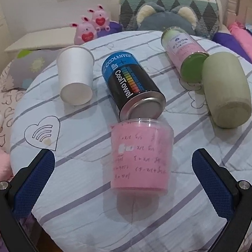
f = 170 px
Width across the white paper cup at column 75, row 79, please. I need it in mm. 58 mm.
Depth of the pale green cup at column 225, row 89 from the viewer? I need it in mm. 187 mm.
